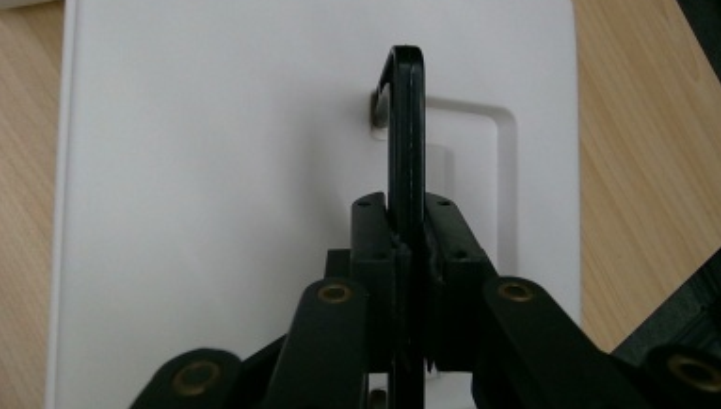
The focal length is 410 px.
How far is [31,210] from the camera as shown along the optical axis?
179mm

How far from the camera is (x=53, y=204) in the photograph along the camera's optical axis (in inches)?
7.14

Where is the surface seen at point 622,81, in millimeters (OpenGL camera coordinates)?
(186, 87, -285)

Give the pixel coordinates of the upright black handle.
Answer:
(405, 149)

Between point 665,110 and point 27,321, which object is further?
point 665,110

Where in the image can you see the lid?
[202, 161]

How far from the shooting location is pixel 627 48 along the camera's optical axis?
290 mm

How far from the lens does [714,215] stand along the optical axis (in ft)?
0.97

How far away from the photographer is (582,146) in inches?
10.59

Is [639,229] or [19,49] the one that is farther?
[639,229]

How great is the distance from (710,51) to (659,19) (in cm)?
132.3

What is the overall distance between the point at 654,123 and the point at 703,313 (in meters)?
1.18

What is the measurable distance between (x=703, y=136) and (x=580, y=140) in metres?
0.12

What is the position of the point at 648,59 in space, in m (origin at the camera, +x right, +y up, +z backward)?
(0.213, 0.107, -0.295)

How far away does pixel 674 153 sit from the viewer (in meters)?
0.29

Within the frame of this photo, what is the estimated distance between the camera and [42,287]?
177mm

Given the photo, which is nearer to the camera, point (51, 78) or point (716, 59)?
point (51, 78)

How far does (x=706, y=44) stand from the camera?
1242mm
